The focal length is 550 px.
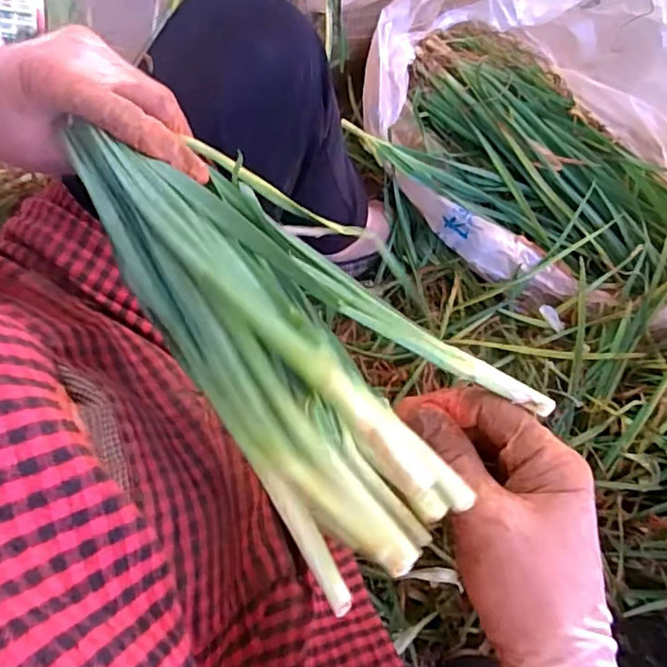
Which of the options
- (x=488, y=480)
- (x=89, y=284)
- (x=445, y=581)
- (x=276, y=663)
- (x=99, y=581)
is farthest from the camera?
(x=445, y=581)

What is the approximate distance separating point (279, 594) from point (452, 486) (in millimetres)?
164

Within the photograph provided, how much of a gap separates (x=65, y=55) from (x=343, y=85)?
53.9cm

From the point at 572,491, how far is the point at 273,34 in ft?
1.229

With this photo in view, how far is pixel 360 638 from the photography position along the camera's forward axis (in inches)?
16.22

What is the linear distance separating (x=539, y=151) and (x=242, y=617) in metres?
0.630

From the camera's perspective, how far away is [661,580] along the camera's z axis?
1.898 ft

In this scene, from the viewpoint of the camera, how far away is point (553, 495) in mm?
239

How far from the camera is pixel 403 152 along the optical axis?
0.672m

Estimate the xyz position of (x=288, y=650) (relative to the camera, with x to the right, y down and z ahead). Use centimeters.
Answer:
(-2.4, 17.3, 33.0)

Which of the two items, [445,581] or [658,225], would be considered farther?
[658,225]

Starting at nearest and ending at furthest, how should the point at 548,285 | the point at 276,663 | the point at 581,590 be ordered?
the point at 581,590 < the point at 276,663 < the point at 548,285

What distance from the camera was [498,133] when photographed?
27.71 inches

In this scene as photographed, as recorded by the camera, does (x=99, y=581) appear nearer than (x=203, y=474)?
Yes

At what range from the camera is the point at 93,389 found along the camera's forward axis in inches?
10.82

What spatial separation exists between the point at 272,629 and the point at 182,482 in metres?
0.103

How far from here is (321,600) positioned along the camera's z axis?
0.424 metres

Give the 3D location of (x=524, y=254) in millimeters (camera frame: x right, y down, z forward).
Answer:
(240, -101, 679)

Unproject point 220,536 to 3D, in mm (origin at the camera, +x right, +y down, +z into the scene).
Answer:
(-58, 103, 304)

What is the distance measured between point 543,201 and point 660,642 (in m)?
0.556

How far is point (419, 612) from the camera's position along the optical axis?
659 millimetres

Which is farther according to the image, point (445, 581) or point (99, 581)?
point (445, 581)

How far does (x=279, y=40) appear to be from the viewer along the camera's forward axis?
413 mm
